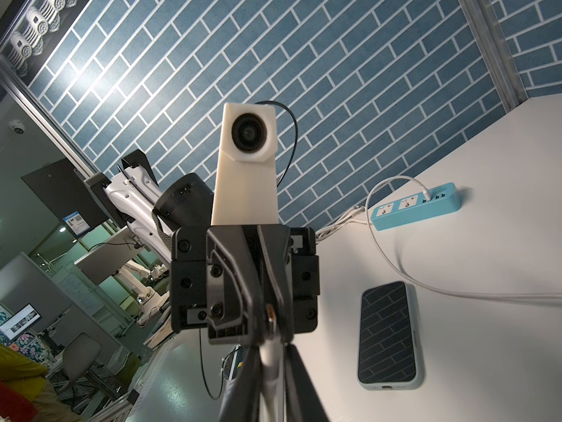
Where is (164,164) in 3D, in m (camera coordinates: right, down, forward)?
(-0.338, -0.125, 0.668)

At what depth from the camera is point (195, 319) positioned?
13.9cm

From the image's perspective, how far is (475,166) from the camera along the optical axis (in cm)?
51.1

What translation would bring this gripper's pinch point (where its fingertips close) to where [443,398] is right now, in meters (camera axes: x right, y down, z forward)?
(0.163, 0.117, 0.142)

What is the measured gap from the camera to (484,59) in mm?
627

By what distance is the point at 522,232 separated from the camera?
329mm

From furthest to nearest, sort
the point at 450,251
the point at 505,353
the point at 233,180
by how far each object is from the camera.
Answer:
the point at 450,251 > the point at 505,353 > the point at 233,180

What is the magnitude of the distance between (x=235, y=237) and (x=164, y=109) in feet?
2.114

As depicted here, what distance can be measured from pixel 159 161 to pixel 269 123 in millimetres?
630

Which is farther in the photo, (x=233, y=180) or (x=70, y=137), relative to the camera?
(x=70, y=137)

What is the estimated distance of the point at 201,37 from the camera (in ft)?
1.913

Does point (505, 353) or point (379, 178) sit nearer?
point (505, 353)

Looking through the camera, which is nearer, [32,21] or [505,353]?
[505,353]

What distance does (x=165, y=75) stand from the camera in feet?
1.977

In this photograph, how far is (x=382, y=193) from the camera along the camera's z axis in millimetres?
711

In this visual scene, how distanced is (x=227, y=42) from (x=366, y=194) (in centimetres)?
53.1

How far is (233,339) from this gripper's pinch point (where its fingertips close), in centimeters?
2.8

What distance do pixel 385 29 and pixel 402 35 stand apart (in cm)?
4.4

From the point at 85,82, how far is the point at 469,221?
0.903 meters

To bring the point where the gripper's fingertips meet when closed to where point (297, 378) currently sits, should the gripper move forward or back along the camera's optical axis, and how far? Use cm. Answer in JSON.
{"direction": "back", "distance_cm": 2.0}

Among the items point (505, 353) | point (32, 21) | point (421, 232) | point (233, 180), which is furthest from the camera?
point (32, 21)

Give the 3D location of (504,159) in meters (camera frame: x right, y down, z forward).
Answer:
(0.415, -0.089, 0.473)

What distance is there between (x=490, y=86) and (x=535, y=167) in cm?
34.9

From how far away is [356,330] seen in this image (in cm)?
35.9

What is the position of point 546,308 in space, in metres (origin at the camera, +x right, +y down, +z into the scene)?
(0.261, 0.090, 0.247)

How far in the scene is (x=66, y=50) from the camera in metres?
0.577

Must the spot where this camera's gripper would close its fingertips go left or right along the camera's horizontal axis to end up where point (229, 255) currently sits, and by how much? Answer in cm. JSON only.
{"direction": "left", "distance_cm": 1.9}
